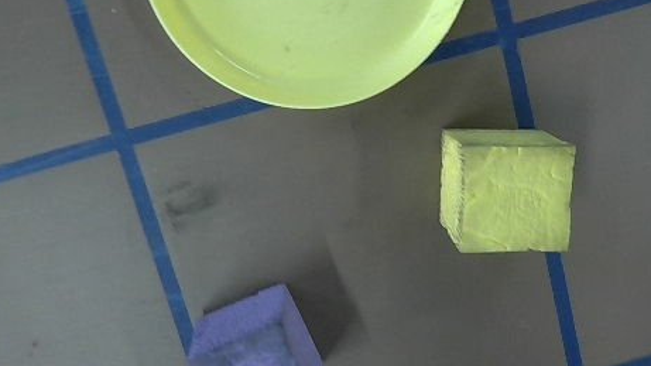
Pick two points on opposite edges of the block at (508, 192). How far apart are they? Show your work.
Physical size ≈ 6.7 cm
Edge pixels: (508, 130), (508, 250)
Apparent size = 250 - 130 = 120 px
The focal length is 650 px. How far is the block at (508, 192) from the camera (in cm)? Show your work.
Distance from the camera = focal length × physical size / apparent size = 650 × 6.7 / 120 = 36.3 cm
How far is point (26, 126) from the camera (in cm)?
38.0
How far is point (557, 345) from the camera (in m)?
0.429
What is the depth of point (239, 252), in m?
0.403
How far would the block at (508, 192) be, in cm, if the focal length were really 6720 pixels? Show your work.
Distance from the camera = focal length × physical size / apparent size = 6720 × 6.7 / 120 = 375.2 cm
